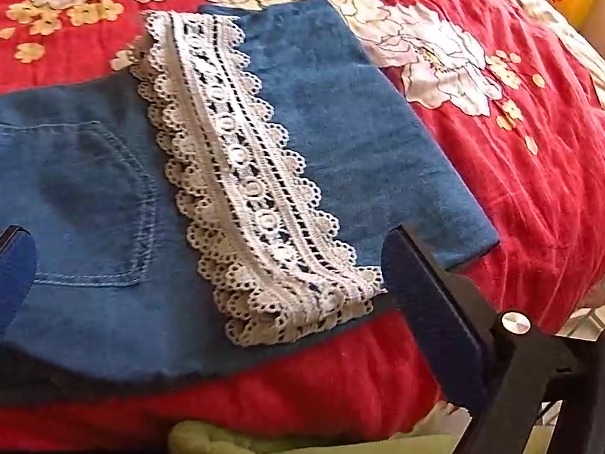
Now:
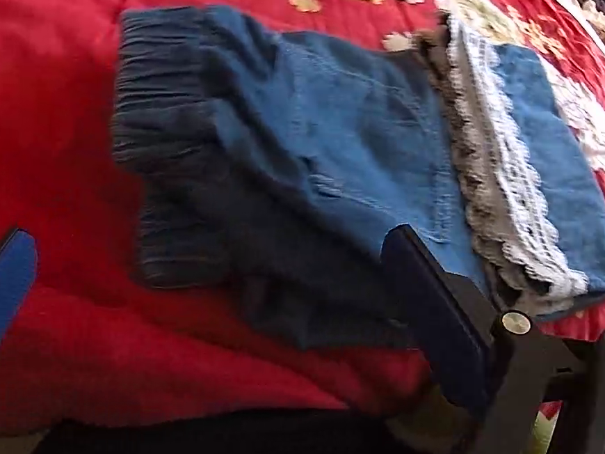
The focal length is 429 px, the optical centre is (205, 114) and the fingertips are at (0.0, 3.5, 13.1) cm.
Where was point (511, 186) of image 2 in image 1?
[248, 189]
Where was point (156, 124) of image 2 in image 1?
out of view
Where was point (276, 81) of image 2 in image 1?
out of view
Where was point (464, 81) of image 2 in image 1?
[174, 85]
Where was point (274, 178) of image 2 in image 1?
out of view
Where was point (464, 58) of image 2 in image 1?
[175, 58]
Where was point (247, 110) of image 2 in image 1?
out of view
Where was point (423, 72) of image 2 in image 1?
[135, 89]
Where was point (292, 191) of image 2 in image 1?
out of view
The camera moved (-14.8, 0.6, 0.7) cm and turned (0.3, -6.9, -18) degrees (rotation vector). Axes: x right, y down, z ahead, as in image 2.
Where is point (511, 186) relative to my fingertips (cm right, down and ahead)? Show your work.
In image 1: (248, 189)
Lens distortion: too large to triangulate
Estimated depth ≈ 20.5 cm
Right of the camera ≈ 18.2 cm
Down from the camera ≈ 4.3 cm
Offset = (right, down, depth) - fingertips = (18.2, 4.3, 20.5) - (0.0, 3.5, 13.1) = (18.2, 0.8, 7.4) cm
Between the fingers? no
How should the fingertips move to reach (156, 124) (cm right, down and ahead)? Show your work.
In image 1: out of view, so can't triangulate
Estimated depth ≈ 14.5 cm
Right of the camera = (x - centre x) * depth / focal length = (156 - 205) * 14.5 / 429 = -1.7 cm
Down from the camera = (y - centre y) * depth / focal length = (124 - 114) * 14.5 / 429 = 0.3 cm
Offset = (right, down, depth) - fingertips = (-1.7, 0.3, 14.5) - (0.0, 3.5, 13.1) = (-1.7, -3.2, 1.4) cm
Between the fingers? no
